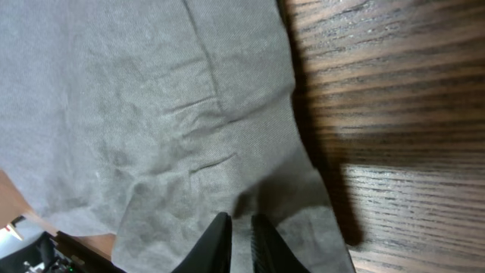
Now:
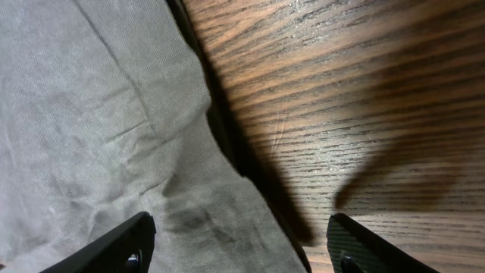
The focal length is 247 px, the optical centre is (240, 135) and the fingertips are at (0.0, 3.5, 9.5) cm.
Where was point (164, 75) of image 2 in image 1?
[244, 50]
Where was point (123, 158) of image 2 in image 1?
[178, 132]
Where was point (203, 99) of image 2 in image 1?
[285, 81]
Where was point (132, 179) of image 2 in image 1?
[186, 155]
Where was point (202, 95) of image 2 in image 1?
[285, 76]
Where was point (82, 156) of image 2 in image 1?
[135, 125]
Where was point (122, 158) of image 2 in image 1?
[176, 133]
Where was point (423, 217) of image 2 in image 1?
out of view
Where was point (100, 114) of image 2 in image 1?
[164, 84]
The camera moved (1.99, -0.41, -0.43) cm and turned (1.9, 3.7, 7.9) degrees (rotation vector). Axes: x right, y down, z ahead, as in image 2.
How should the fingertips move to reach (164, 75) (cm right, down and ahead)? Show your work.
Match in image 1: (244, 50)
Lens distortion: small
Without the rotation = (244, 50) rotated by (-1.9, -3.7, -7.9) degrees = (217, 60)
Shift in x = 217 − 164 = 53 px
Pixels from centre = 217 − 240 = -23 px
Depth = (focal length × move right − pixels from centre × move ahead) / shift = (247 × 1.99 − (-23) × (-0.43)) / 53 = (491.53 − 9.89) / 53 = 481.64 / 53 = 9.1 cm
Right of the camera = (x − centre x) × depth / focal length = (164 − 240) × 9.1 / 247 = -2.8 cm
Down from the camera = (y − centre y) × depth / focal length = (75 − 135) × 9.1 / 247 = -2.2 cm
Offset = (right, down, depth) − fingertips = (-2.8, -2.2, 9.1) − (0.0, 3.5, 9.5) = (-2.8, -5.7, -0.4) cm
Between the fingers? no
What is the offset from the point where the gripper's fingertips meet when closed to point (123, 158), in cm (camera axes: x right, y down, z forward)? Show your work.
Match in image 1: (178, 132)
Lens distortion: small
Without the rotation = (178, 132) rotated by (-1.9, -3.7, -7.9) degrees = (161, 150)
Shift in x = 161 − 123 = 38 px
Pixels from centre = 161 − 240 = -79 px
Depth = (focal length × move right − pixels from centre × move ahead) / shift = (247 × 1.99 − (-79) × (-0.43)) / 38 = (491.53 − 33.97) / 38 = 457.56 / 38 = 12.0 cm
Right of the camera = (x − centre x) × depth / focal length = (123 − 240) × 12.0 / 247 = -5.7 cm
Down from the camera = (y − centre y) × depth / focal length = (158 − 135) × 12.0 / 247 = 1.1 cm
Offset = (right, down, depth) − fingertips = (-5.7, 1.1, 12.0) − (0.0, 3.5, 9.5) = (-5.7, -2.4, 2.5) cm
Between the fingers? no
